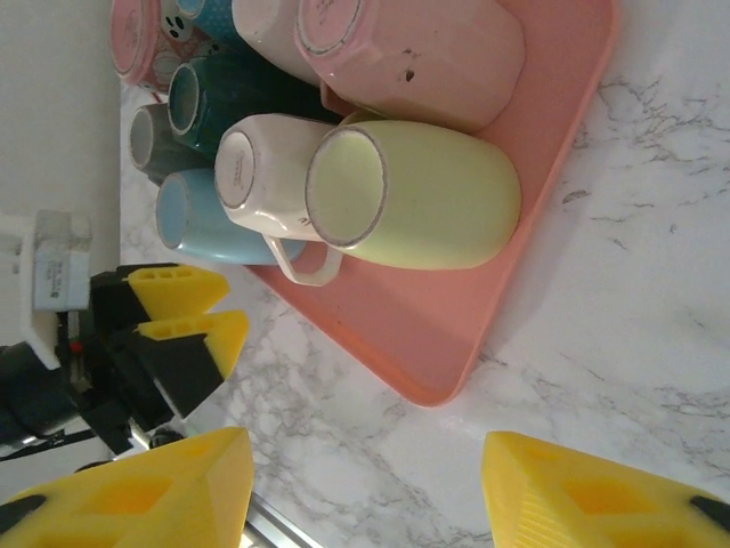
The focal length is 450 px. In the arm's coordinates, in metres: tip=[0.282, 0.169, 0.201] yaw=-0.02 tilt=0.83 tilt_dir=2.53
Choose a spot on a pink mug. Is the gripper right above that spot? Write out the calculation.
Pink mug: pixel (411, 53)
Spot straight below the gripper: (614, 345)
Offset right in the picture ≈ -0.062 m
Offset up in the picture ≈ 0.138 m
Picture right, in the arm's axes = (cos(yaw), sin(yaw)) = (cos(-0.02), sin(-0.02)) = (1.000, -0.020)
Picture up, in the arm's axes = (-sin(yaw), cos(yaw)) = (0.020, 1.000)
Move = offset right × picture right + offset up × picture up = -0.062 × (1.000, -0.020) + 0.138 × (0.020, 1.000) = (-0.059, 0.139) m
New position = tip + move = (0.282, 0.169) + (-0.059, 0.139) = (0.223, 0.308) m
Length of the move = √((-0.059)² + 0.139²) = 0.151 m
Lined up (within 0.02 m)? 0.151 ≥ 0.02, so no
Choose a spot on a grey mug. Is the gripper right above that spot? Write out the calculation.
Grey mug: pixel (148, 135)
Spot straight below the gripper: (614, 345)
Offset right in the picture ≈ -0.317 m
Offset up in the picture ≈ 0.151 m
Picture right, in the arm's axes = (cos(yaw), sin(yaw)) = (cos(-0.02), sin(-0.02)) = (1.000, -0.020)
Picture up, in the arm's axes = (-sin(yaw), cos(yaw)) = (0.020, 1.000)
Move = offset right × picture right + offset up × picture up = -0.317 × (1.000, -0.020) + 0.151 × (0.020, 1.000) = (-0.314, 0.157) m
New position = tip + move = (0.282, 0.169) + (-0.314, 0.157) = (-0.032, 0.326) m
Length of the move = √((-0.314)² + 0.157²) = 0.351 m
Lined up (within 0.02 m)? 0.351 ≥ 0.02, so no
